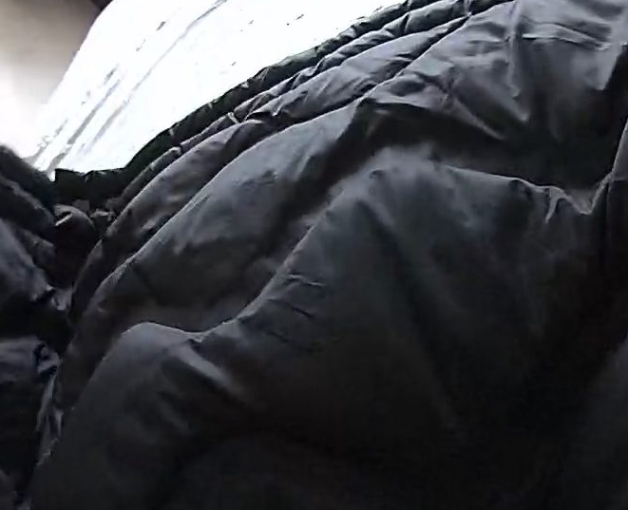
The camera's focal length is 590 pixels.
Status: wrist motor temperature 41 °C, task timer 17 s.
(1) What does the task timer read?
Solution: The task timer reads 17 s.
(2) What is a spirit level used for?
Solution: A spirit level is used to check whether a surface is perfectly horizontal or vertical.
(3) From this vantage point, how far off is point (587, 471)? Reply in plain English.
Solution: That's 0.088 meters.
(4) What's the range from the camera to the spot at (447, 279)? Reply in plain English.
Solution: Somewhere near 0.105 meters.
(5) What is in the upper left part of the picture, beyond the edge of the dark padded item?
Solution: A bright white surface
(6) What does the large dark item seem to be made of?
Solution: Padded, quilted fabric
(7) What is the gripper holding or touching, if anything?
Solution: No gripper or grip is visible
